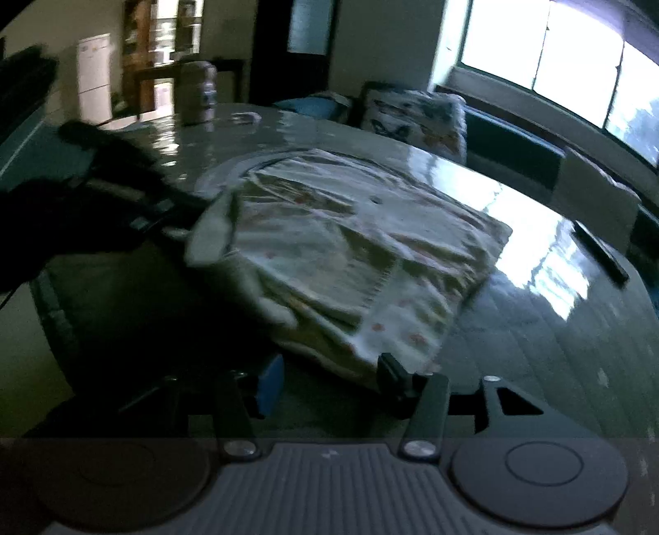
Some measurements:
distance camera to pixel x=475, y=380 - 19.4cm
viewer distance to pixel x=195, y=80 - 52.0cm
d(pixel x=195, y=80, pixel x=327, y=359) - 67.4cm
